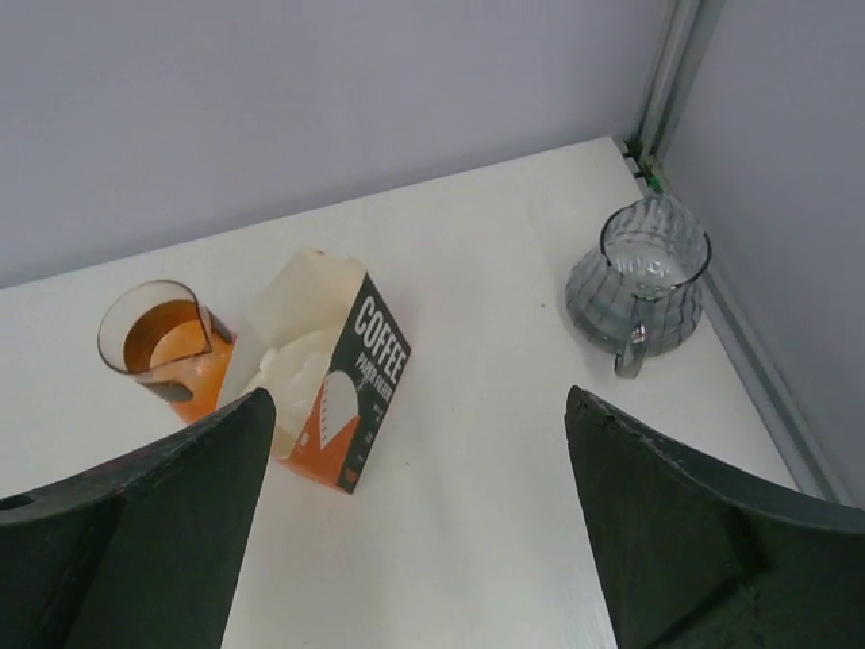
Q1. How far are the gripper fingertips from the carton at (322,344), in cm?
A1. 21.3

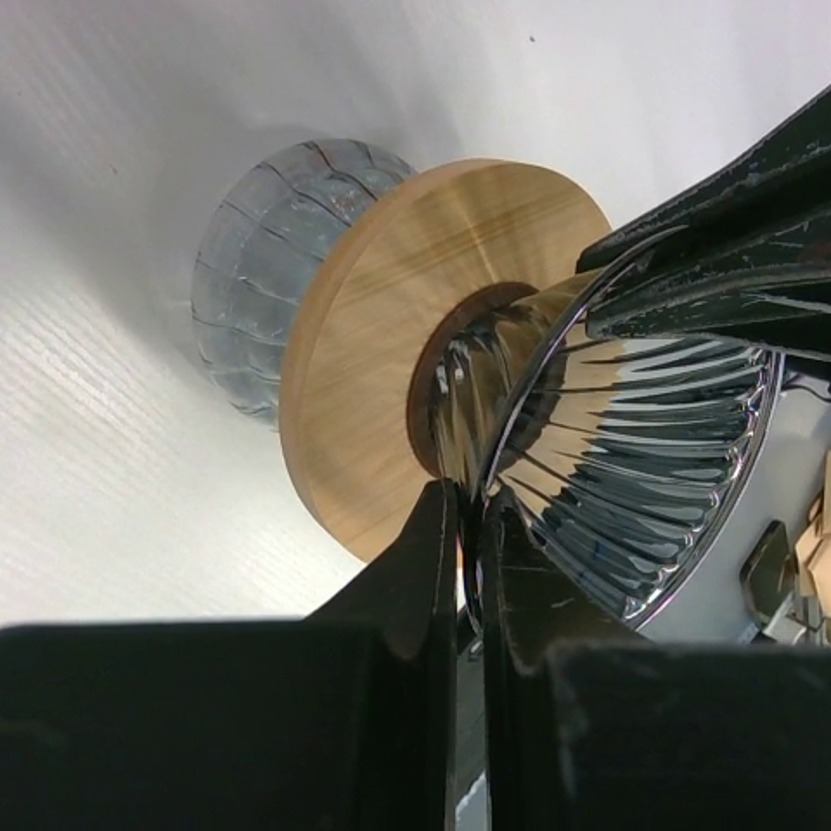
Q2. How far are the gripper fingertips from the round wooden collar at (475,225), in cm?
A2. 6.5

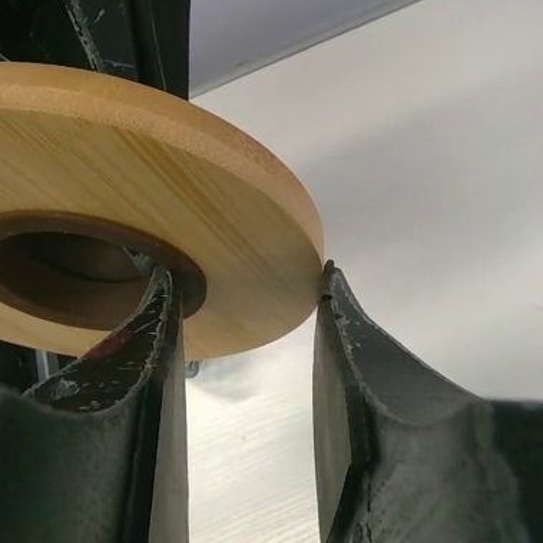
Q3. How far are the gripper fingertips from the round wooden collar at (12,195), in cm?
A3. 6.6

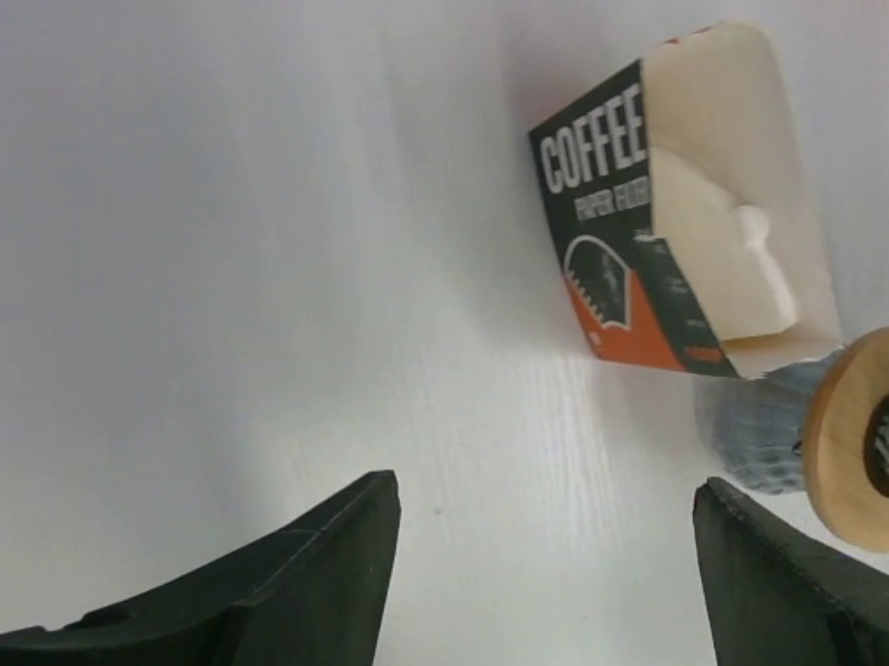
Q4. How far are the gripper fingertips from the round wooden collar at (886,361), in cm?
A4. 26.1

